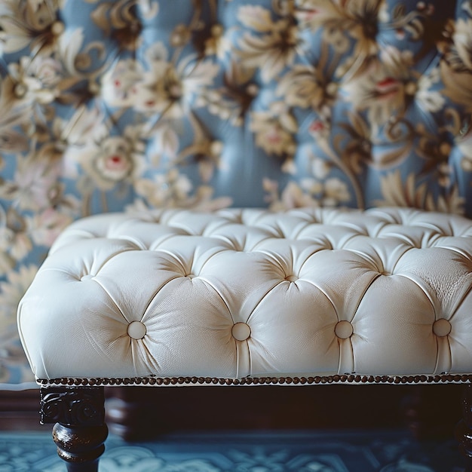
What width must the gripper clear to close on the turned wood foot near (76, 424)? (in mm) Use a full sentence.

Width-wise, the turned wood foot near (76, 424) comes in at 59 mm.

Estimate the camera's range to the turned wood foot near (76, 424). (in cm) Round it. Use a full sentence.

In camera coordinates, the turned wood foot near (76, 424) has a depth of 95 cm.

